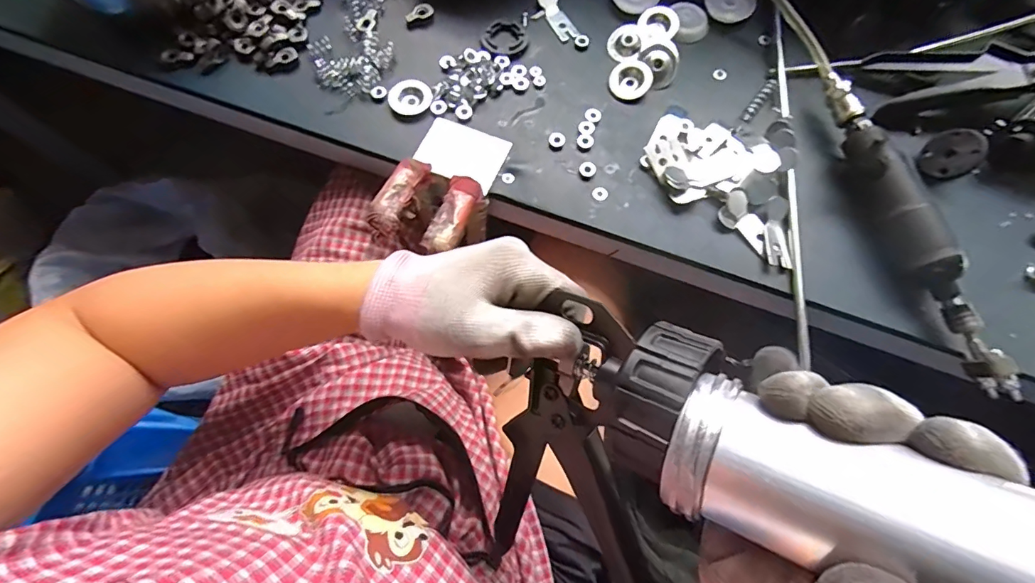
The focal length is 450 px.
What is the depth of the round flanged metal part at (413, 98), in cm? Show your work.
Edge pixels: (387, 98), (433, 98)
Physical size parallel to the image plane ≈ 4.3 cm
Apparent size = 433 - 387 = 46 px
Depth = focal length · physical size / apparent size = 450 · 4.3 / 46 = 42.1 cm
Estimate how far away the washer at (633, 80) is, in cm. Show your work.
Edge pixels: (607, 79), (653, 79)
Physical size parallel to the image plane ≈ 4.4 cm
Apparent size = 653 - 607 = 46 px
Depth = focal length · physical size / apparent size = 450 · 4.4 / 46 = 43.0 cm
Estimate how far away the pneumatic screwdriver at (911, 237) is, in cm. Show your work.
Edge pixels: (823, 81), (1016, 402)
Physical size parallel to the image plane ≈ 30.1 cm
Apparent size = √((1016 - 823)² + (402 - 81)²) = 375 px
Depth = focal length · physical size / apparent size = 450 · 30.1 / 375 = 36.1 cm
